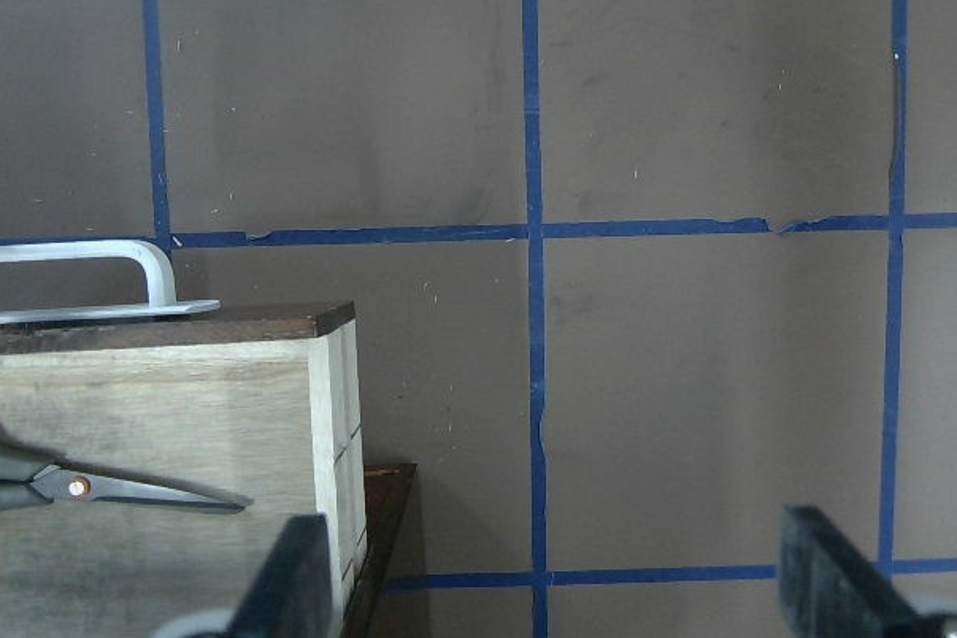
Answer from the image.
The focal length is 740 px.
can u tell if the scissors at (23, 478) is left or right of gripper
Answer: left
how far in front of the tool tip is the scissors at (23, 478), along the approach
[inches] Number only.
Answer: 7.4
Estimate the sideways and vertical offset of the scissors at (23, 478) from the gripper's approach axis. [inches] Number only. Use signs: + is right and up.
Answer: [-9.6, -2.6]
